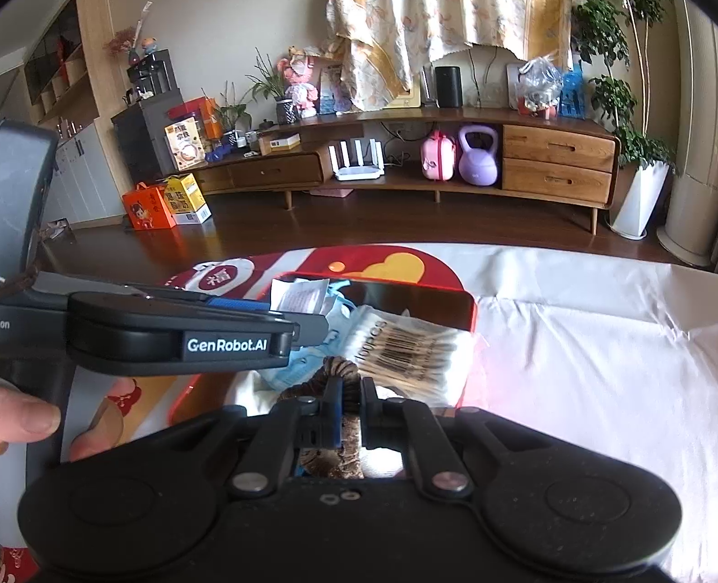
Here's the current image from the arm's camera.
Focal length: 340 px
Question: Point (195, 276) — depth? Measure in centimetres.
Answer: The distance between the camera and point (195, 276) comes out to 46 centimetres.

Question: Say which is more distant from the camera: point (354, 313) or point (143, 237).
Answer: Of the pair point (354, 313) and point (143, 237), the one farther out is point (143, 237).

Question: Point (78, 178) or point (401, 349), farther from camera?
Answer: Of point (78, 178) and point (401, 349), the camera is farther from point (78, 178).

Question: Looking at this photo, what's the depth of point (220, 223)? Measure in centimetres.
Answer: The range from the camera to point (220, 223) is 189 centimetres.

